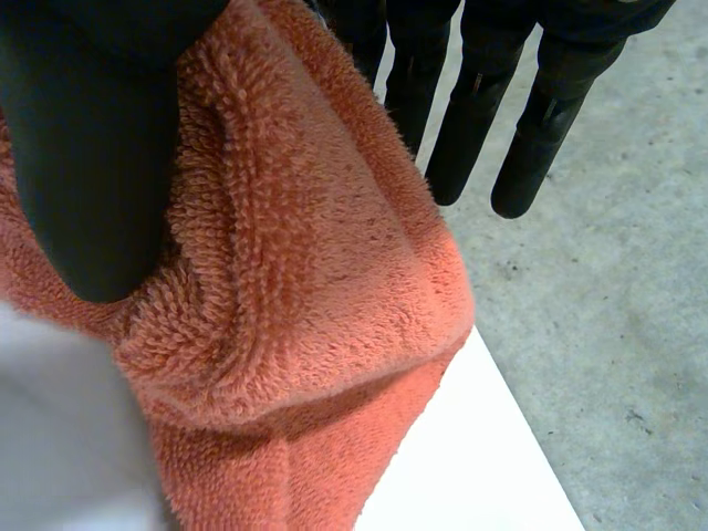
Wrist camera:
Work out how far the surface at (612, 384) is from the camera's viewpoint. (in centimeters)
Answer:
around 47.5 cm
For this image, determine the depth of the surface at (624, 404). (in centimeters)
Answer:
around 46.8 cm
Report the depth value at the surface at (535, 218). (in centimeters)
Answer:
around 52.7 cm
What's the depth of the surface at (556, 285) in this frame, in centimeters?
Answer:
around 51.0 cm
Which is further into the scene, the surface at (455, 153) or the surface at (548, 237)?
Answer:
the surface at (548, 237)
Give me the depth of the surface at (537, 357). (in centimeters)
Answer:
around 51.6 cm
